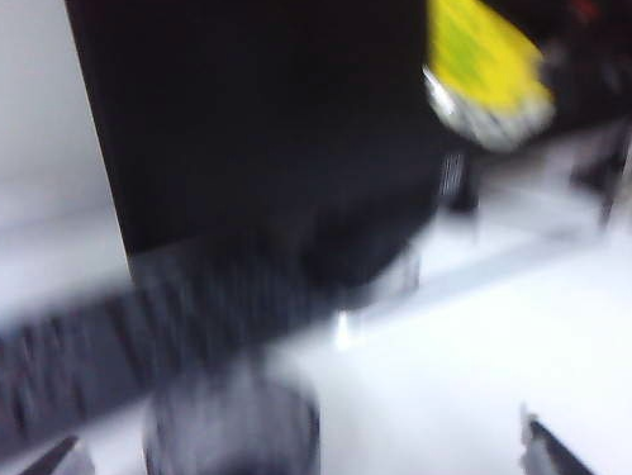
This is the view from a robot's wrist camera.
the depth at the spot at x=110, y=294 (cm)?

48.9

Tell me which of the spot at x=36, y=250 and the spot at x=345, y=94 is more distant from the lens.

spot at x=36, y=250

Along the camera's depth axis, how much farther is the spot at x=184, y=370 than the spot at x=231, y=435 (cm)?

9.1

